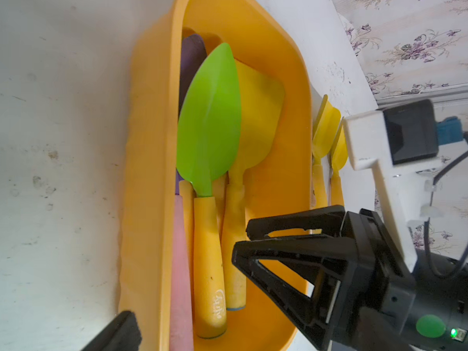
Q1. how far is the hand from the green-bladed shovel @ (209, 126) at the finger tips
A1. About 14.2 cm.

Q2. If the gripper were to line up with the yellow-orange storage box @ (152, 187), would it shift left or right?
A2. Left.

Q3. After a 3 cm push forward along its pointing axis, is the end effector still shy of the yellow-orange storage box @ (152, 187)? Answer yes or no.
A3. Yes.

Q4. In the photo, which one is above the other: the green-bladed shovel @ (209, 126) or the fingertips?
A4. The green-bladed shovel @ (209, 126).

